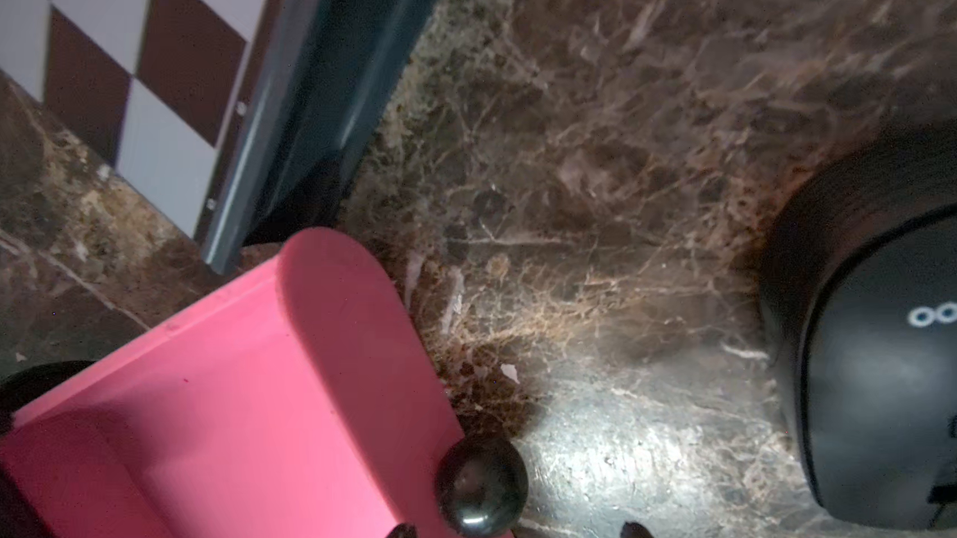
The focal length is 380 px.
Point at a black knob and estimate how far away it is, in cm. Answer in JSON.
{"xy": [482, 487], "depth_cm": 11.6}
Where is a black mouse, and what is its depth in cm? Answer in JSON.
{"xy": [926, 386], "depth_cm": 8.0}
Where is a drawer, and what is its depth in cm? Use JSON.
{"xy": [225, 446], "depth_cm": 17.3}
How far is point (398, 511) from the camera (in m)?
0.11
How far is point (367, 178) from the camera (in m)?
0.13
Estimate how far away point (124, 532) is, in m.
0.18
